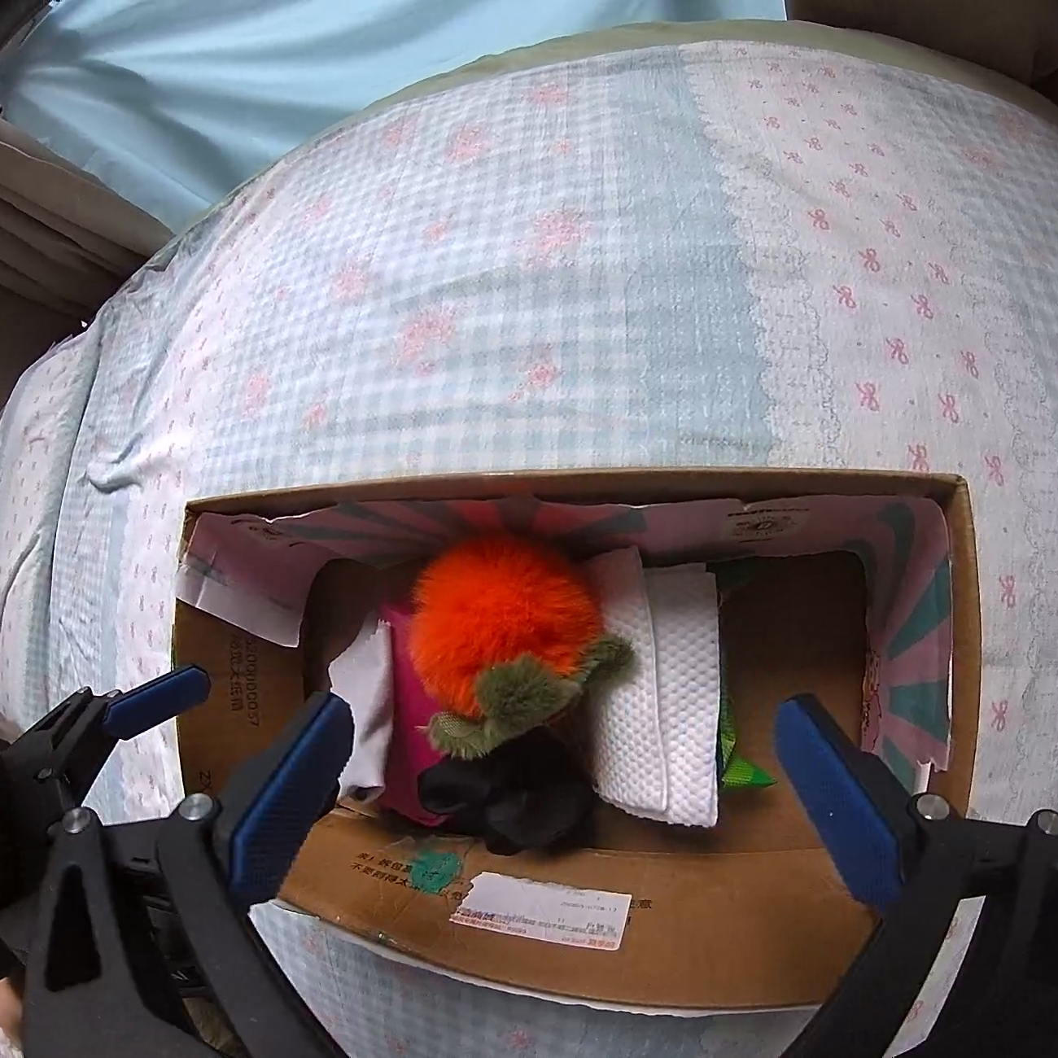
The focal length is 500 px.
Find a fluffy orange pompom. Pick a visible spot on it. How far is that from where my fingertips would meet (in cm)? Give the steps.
Where the fingertips would meet: pixel (565, 695), depth ≈ 12.9 cm
Fluffy orange pompom: pixel (494, 601), depth ≈ 15.9 cm
Forward = object depth − fingertip depth = 15.9 − 12.9 = 3.0 cm
Right of the fingertips ≈ -2.3 cm
Down from the fingertips ≈ -2.3 cm
Straight-line distance = √(forward² + right² + down²) = √(3.0² + (-2.3)² + (-2.3)²) = 4.4 cm
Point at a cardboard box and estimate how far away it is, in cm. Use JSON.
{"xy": [743, 916], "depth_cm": 14.1}
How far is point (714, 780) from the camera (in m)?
0.157
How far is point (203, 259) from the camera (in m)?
0.427
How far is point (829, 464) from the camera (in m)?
0.207
